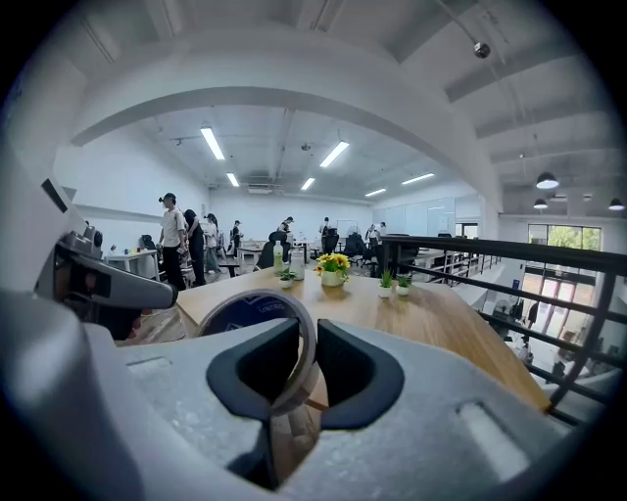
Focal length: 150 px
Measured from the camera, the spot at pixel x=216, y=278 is 3.06 m away.
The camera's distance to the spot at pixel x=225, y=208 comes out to 5.21 m.
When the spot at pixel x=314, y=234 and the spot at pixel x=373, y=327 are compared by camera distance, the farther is the spot at pixel x=314, y=234.
